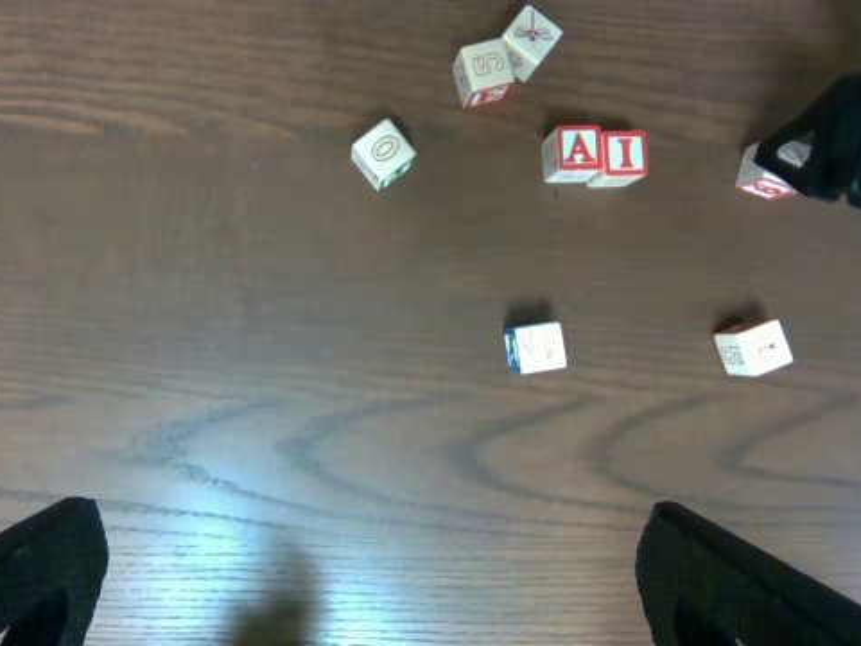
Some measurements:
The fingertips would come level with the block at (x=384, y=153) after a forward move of 31.4 cm.
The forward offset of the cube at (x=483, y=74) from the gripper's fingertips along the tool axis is 34.1 cm.
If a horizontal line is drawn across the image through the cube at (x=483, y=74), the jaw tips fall below it.
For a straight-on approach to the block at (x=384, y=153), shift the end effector 1.2 cm right and 0.6 cm up.
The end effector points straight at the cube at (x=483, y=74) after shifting 7.6 cm right and 5.2 cm up.
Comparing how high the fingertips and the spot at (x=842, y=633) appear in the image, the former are higher.
